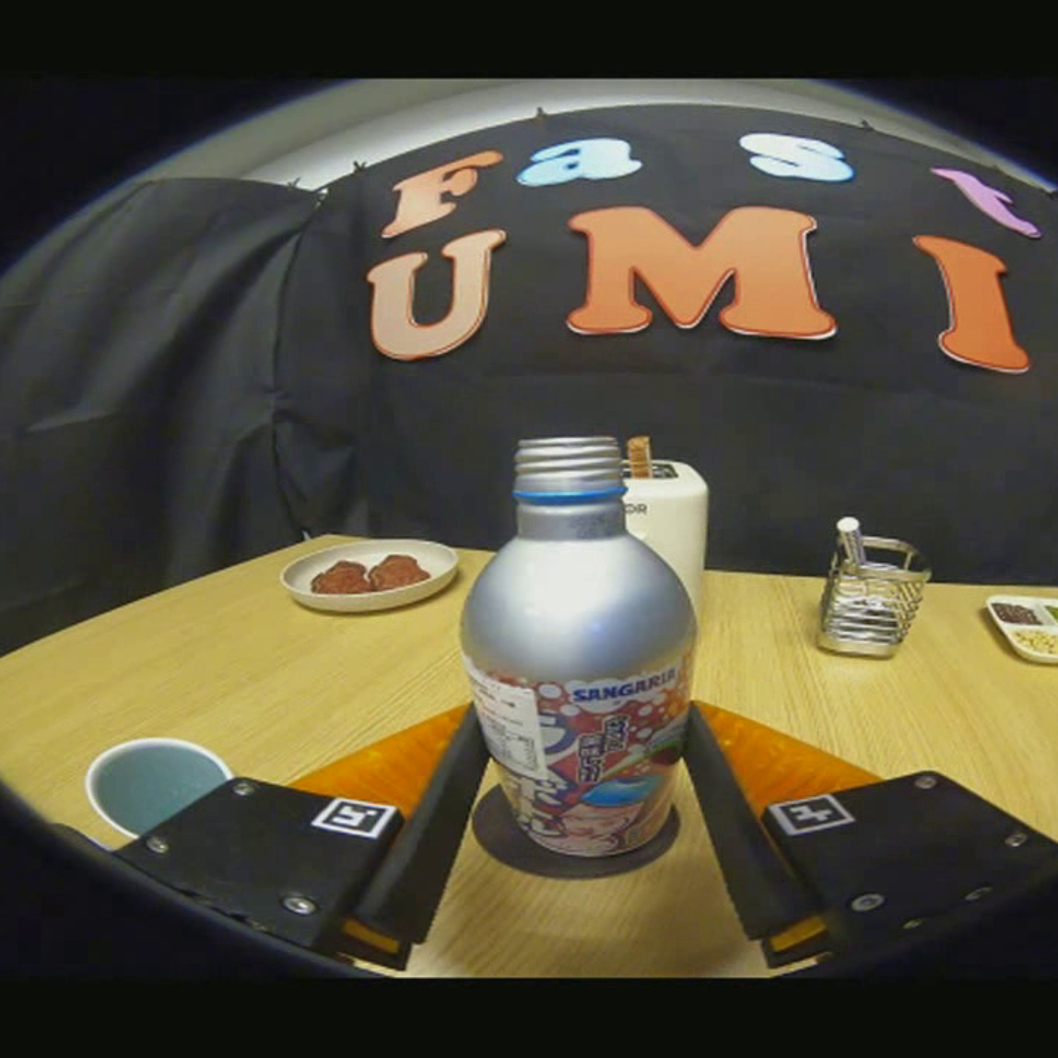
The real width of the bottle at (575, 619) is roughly 57 mm.
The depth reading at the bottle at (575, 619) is 105 mm.
